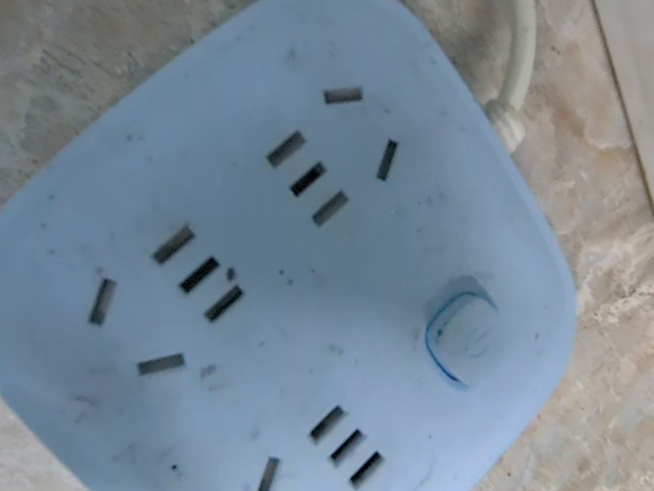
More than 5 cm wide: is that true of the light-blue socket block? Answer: yes
